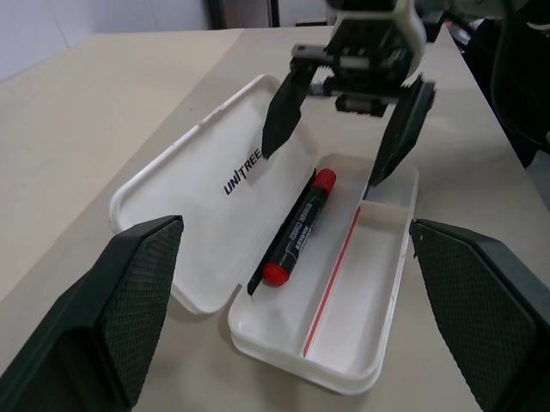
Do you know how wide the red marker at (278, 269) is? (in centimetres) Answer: approx. 1.6 cm
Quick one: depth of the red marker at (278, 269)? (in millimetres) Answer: approx. 223 mm
